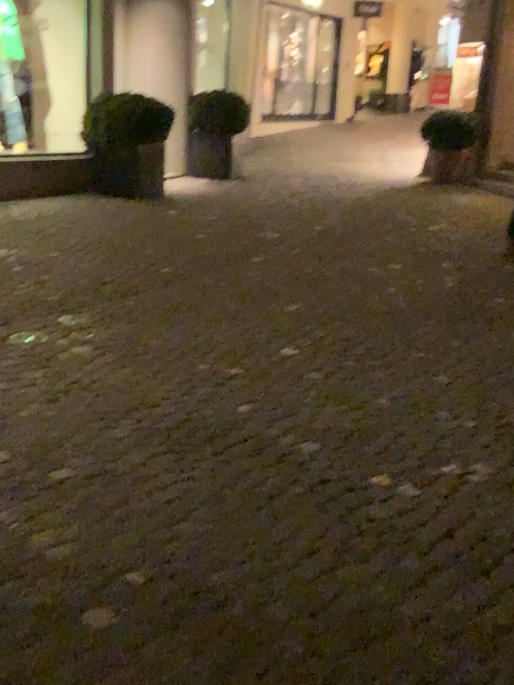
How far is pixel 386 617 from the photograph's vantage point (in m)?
2.44

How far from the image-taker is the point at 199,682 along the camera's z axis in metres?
2.09

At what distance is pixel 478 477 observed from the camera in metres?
3.46

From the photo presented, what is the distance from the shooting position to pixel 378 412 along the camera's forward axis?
4.09m

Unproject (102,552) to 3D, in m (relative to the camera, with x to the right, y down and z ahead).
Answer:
(-0.45, 0.61, 2.67)

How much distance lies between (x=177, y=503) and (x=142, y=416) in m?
0.83

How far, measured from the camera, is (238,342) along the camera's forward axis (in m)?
4.79

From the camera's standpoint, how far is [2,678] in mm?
2057

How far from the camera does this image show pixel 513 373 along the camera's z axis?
481cm

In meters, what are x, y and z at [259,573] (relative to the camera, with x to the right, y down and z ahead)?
(0.01, 0.66, 2.61)

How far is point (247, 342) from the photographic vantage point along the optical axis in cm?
480

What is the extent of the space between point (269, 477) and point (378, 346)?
1.79 m

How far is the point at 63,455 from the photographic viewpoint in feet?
11.1

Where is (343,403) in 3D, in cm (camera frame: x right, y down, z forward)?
(39, 28, 414)
